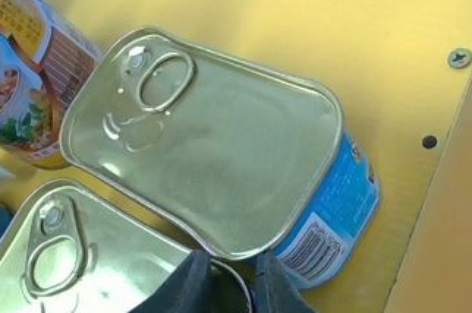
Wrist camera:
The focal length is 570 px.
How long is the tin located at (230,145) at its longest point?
About 10.8 cm.

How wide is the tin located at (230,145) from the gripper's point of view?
About 5.3 cm.

